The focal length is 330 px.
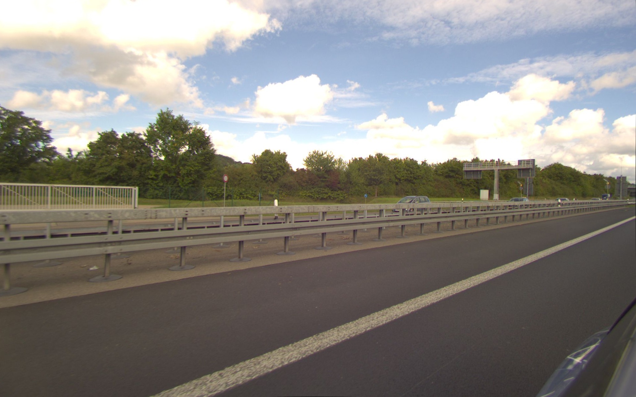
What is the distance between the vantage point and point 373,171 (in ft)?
184

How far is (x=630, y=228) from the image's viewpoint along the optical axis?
607 inches

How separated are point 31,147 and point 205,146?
20413 millimetres

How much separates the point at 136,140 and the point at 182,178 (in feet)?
24.4

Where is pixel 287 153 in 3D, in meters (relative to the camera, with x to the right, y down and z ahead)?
(-5.82, -8.86, 73.36)

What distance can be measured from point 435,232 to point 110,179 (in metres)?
40.6

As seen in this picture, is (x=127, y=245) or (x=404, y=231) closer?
(x=127, y=245)

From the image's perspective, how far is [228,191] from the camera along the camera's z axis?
214 feet

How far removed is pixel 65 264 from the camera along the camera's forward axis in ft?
23.2

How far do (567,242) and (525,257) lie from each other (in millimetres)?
3874

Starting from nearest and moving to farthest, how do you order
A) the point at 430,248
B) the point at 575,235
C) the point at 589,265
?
the point at 589,265 < the point at 430,248 < the point at 575,235

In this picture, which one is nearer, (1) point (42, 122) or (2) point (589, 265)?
(2) point (589, 265)

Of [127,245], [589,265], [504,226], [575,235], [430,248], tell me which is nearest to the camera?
[127,245]

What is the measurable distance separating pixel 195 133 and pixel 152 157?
6219mm

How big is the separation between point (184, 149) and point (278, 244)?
146ft

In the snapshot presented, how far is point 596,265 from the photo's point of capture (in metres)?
7.05

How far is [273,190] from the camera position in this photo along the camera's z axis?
236 feet

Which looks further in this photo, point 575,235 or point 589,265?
point 575,235

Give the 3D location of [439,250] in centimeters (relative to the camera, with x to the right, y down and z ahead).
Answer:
(340, 145, 890)

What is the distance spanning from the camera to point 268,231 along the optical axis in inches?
302

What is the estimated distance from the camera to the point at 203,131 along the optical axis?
152ft

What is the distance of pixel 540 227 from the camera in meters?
15.5

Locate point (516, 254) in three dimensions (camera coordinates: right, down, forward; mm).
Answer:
(5241, 1482, 8509)
